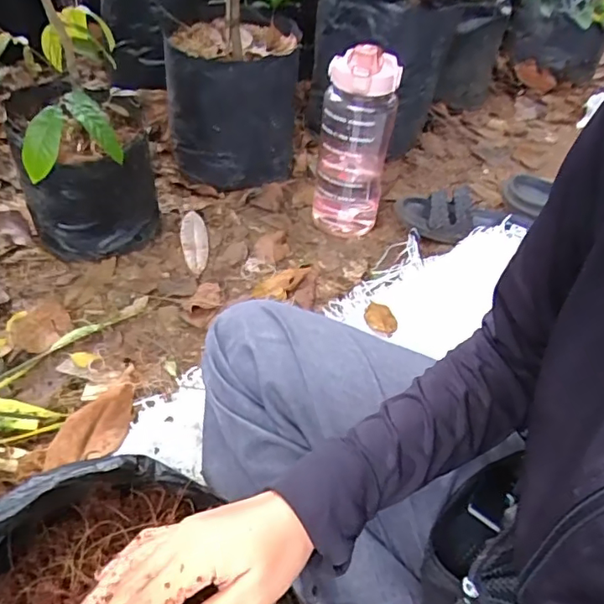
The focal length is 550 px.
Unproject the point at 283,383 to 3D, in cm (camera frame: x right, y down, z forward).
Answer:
(-1.7, 7.5, 50.3)

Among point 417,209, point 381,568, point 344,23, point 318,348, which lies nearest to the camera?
point 381,568

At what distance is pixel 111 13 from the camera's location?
1198mm

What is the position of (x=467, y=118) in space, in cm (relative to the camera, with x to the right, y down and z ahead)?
(42.5, -47.0, 140.9)

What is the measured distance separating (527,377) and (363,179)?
58.0 cm

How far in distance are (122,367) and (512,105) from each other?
129.6 centimetres

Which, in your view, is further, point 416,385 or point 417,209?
point 417,209

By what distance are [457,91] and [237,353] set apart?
1.09 m

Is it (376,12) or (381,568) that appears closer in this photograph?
(381,568)

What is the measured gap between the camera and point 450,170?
3.796ft

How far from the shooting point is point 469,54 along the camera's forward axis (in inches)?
51.69

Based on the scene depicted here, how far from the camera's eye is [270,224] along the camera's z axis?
0.97 meters

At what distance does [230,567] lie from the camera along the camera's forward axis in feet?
1.01

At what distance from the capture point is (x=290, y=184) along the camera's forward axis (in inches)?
41.51

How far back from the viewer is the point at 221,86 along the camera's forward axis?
872mm

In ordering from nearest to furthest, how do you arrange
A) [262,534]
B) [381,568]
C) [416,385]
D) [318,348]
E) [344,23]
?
[262,534] → [416,385] → [381,568] → [318,348] → [344,23]

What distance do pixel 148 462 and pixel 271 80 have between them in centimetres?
67.3

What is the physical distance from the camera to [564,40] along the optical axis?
155.3 cm

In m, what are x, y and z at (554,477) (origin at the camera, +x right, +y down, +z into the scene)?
(0.139, 0.097, 0.304)

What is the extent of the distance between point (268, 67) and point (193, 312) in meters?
0.42

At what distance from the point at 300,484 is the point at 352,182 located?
0.64m

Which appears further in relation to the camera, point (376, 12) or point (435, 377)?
point (376, 12)

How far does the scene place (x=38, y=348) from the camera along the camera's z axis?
703 mm
